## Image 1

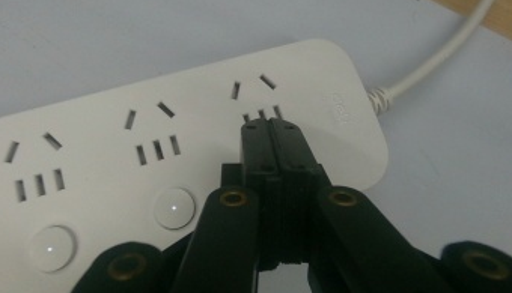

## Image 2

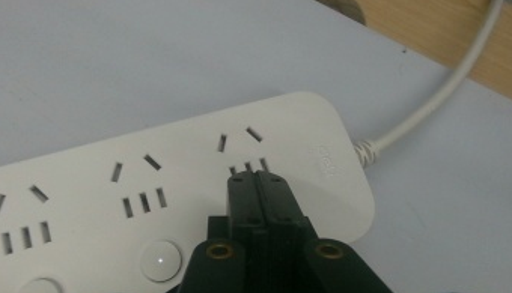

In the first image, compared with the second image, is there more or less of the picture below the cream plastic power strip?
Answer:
more
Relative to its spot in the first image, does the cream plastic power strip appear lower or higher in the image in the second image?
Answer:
lower
